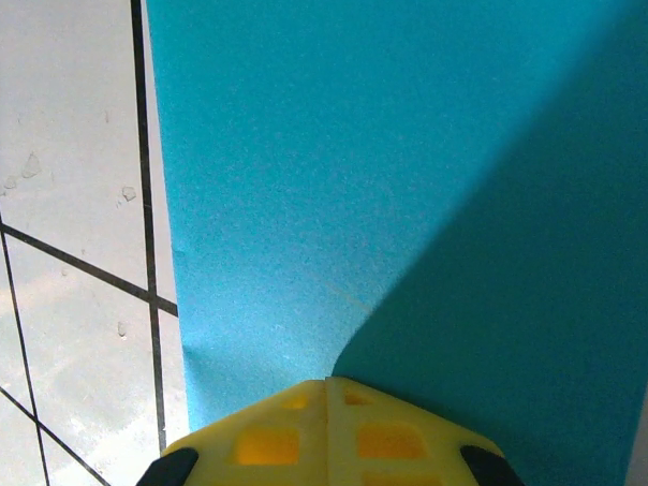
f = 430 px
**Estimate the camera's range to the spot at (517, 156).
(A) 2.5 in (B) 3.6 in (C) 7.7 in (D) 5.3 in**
(A) 2.5 in

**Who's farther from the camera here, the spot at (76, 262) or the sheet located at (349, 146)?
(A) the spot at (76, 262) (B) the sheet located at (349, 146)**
(A) the spot at (76, 262)

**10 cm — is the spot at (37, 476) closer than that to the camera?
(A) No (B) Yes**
(A) No

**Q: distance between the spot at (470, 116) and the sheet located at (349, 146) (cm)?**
2.2 cm

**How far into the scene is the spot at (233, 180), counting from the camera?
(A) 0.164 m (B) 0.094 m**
(B) 0.094 m

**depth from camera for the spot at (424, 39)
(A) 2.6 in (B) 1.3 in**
(A) 2.6 in

